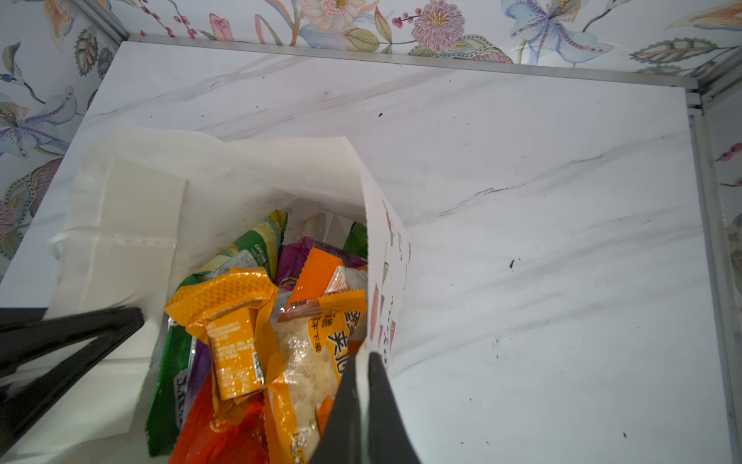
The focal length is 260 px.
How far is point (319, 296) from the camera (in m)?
0.17
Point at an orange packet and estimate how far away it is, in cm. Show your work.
Pixel: (237, 325)
Edge pixels: (211, 280), (264, 385)
Span in the image = √((264 - 211)² + (385 - 280)²) = 118 px
True span ≈ 6.2 cm
Depth = focal length × true span / span in the image = 260 × 6.2 / 118 = 13.7 cm
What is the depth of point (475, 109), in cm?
45.5
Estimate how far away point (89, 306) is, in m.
0.14
